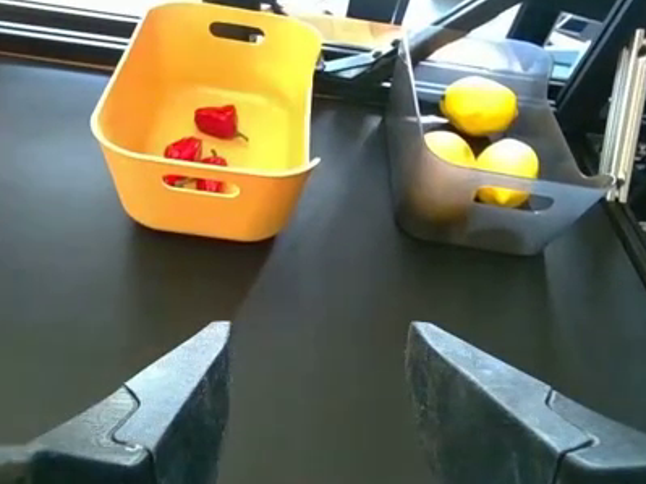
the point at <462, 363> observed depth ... 3.4in
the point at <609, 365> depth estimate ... 14.5in
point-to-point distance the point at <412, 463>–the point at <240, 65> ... 13.6in
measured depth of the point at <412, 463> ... 11.5in
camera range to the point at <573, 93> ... 21.0in
